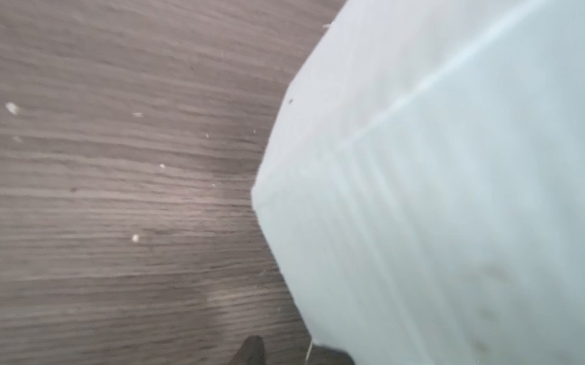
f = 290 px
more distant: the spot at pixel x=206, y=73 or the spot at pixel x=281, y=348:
spot at pixel x=206, y=73
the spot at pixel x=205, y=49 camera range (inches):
6
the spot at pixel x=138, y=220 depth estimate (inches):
4
